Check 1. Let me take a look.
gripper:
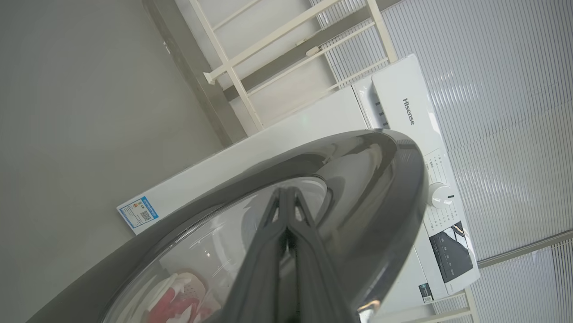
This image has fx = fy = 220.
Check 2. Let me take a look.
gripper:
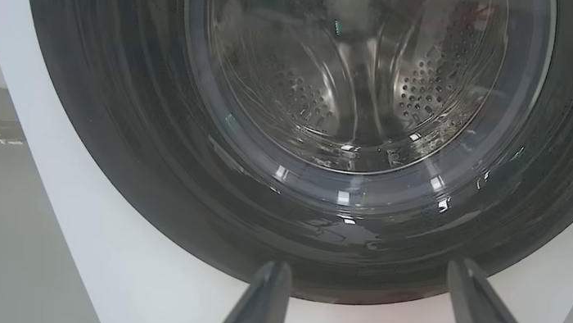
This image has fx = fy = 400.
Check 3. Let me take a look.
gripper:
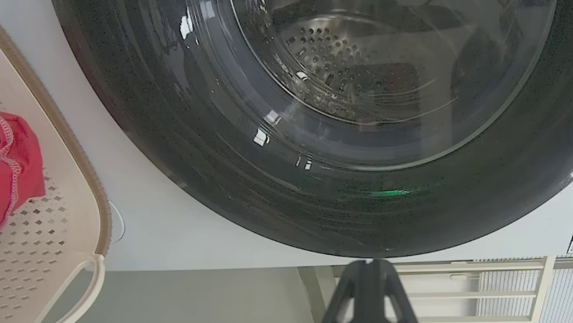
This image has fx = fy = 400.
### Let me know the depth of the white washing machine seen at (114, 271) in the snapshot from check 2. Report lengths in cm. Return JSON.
{"answer_cm": 45.3}

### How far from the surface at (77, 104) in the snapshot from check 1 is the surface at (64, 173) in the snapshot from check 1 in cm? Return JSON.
{"answer_cm": 21.2}

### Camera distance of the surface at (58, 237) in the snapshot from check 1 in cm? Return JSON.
{"answer_cm": 46.3}

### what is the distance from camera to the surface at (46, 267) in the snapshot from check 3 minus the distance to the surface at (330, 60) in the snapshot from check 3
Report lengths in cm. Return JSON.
{"answer_cm": 8.1}

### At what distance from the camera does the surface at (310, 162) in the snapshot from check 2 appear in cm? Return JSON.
{"answer_cm": 41.6}

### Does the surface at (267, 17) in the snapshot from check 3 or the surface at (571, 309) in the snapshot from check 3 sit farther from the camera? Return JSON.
{"answer": "surface at (571, 309) in the snapshot from check 3"}

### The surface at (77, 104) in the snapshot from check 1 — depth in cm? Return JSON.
{"answer_cm": 58.7}

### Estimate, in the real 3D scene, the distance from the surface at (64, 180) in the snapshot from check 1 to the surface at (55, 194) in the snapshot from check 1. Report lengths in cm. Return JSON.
{"answer_cm": 4.3}

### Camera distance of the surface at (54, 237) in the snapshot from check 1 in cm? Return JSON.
{"answer_cm": 45.4}

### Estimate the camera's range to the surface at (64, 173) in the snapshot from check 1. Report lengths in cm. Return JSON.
{"answer_cm": 51.4}

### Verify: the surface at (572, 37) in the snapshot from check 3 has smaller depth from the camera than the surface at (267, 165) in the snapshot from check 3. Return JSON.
{"answer": true}

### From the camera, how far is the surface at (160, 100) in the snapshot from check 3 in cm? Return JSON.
{"answer_cm": 40.7}

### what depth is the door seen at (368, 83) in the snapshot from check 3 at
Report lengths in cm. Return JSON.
{"answer_cm": 42.3}

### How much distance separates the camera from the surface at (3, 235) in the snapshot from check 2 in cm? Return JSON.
{"answer_cm": 81.6}

